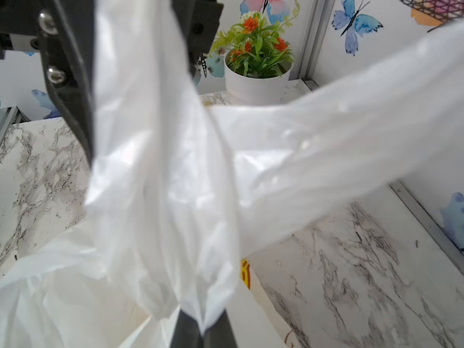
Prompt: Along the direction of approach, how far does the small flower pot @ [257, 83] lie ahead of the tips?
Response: 0.39 m.

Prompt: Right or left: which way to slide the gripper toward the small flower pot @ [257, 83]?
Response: For the small flower pot @ [257, 83], it's right.

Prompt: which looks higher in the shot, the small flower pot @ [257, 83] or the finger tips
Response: In the shot, the small flower pot @ [257, 83] appears higher than the finger tips.

